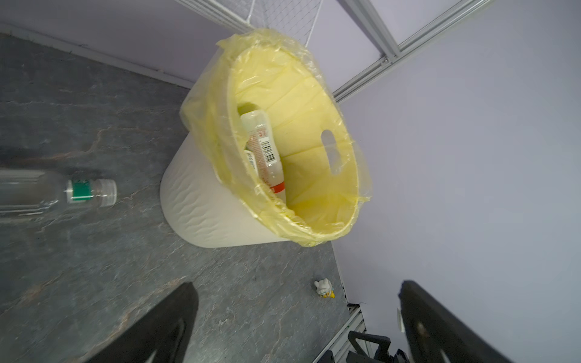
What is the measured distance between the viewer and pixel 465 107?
539mm

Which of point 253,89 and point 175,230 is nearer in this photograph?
point 253,89

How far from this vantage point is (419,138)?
1.990ft

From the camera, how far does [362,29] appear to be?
52.6 cm

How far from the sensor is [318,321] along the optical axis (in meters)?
0.599

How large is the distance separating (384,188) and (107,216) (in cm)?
69.3

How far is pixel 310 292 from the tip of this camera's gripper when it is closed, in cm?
58.2

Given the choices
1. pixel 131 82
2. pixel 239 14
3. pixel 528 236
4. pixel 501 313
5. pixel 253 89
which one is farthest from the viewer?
pixel 501 313

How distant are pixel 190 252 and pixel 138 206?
12.3 centimetres

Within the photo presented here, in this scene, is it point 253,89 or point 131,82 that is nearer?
point 253,89

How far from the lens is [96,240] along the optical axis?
0.320 m

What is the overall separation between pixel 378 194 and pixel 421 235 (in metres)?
0.165

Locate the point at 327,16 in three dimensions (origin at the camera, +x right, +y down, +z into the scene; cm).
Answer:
(7.7, -35.1, 47.3)

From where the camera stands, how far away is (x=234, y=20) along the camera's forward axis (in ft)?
0.808

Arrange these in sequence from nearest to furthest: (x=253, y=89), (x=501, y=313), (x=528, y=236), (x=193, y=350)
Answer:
(x=253, y=89)
(x=193, y=350)
(x=528, y=236)
(x=501, y=313)

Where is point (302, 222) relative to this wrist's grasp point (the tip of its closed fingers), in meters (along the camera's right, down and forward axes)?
(0.010, -0.007, 0.125)

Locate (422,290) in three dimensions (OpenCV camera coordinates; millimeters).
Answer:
(53, 43, 84)

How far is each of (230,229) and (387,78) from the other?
0.649 meters

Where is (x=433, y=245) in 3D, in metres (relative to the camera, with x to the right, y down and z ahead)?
(0.410, 0.182, 0.602)

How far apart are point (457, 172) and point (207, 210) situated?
0.631m

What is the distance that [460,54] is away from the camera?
1.765 feet

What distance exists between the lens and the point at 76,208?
31.4 cm

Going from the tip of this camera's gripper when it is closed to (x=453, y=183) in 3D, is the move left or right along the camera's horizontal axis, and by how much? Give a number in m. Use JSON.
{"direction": "right", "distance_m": 0.441}

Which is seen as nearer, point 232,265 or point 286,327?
point 232,265

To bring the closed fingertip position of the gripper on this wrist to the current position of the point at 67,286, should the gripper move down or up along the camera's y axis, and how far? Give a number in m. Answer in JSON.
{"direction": "down", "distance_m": 0.090}

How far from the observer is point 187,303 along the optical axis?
8.8 cm

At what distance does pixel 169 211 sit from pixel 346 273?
2.096 ft
